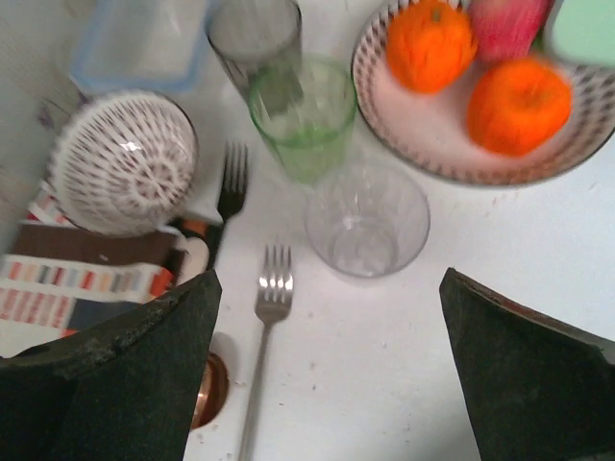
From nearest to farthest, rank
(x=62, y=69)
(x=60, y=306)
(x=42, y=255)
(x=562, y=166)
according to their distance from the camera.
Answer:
(x=562, y=166)
(x=60, y=306)
(x=42, y=255)
(x=62, y=69)

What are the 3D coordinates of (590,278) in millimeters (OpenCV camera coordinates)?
(201, 33, 265)

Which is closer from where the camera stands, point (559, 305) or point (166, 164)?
point (559, 305)

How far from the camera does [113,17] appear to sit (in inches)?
12.73

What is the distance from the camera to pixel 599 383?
6.7 cm

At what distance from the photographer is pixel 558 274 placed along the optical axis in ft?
0.879

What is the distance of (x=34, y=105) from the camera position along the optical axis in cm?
33.8

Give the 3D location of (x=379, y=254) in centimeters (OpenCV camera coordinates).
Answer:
(5.3, 1.7, 28.3)

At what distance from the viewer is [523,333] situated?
8.9cm

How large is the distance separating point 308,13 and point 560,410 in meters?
0.397

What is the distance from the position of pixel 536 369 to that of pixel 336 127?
9.17 inches

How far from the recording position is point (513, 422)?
0.303 feet

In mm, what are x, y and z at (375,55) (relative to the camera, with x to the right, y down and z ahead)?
(58, -152, 321)

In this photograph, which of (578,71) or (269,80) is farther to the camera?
(578,71)

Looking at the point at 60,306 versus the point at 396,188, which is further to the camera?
the point at 60,306

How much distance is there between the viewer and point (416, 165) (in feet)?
0.888

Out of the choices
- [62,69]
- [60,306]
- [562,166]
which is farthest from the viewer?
[62,69]

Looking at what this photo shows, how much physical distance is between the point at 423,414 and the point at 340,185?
0.167 metres

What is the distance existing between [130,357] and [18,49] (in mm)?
364

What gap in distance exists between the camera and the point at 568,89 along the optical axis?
0.257 metres

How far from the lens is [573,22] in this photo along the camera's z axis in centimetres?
26.1

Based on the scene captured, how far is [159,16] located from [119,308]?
0.973 feet

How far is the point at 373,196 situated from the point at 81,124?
23.0 centimetres
